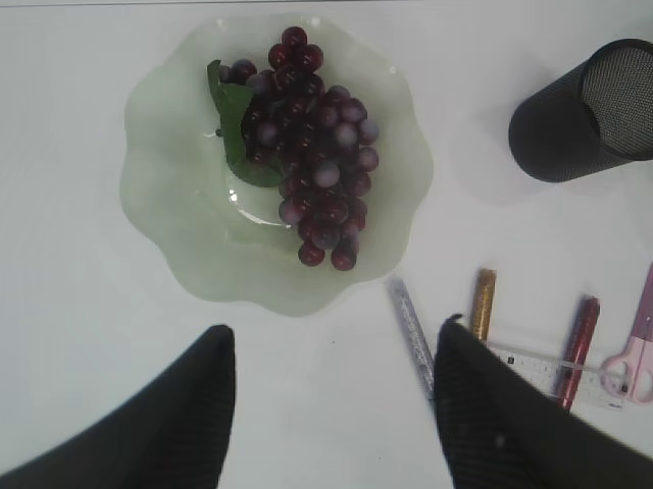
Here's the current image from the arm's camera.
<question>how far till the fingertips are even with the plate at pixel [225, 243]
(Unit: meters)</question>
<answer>Close to 0.254m.</answer>
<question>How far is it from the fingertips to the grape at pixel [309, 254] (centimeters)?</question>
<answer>approx 21.9cm</answer>
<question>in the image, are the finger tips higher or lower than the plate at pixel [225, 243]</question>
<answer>In the image, the finger tips appear lower than the plate at pixel [225, 243].</answer>
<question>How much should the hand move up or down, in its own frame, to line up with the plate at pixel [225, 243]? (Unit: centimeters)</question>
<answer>It's 7.7cm down in the gripper's frame.</answer>
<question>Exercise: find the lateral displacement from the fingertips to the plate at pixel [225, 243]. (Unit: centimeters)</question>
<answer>Roughly 8.1cm left for the plate at pixel [225, 243].</answer>
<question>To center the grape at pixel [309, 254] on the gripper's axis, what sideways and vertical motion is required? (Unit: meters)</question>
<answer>It's 0.015m left and 0.065m down.</answer>
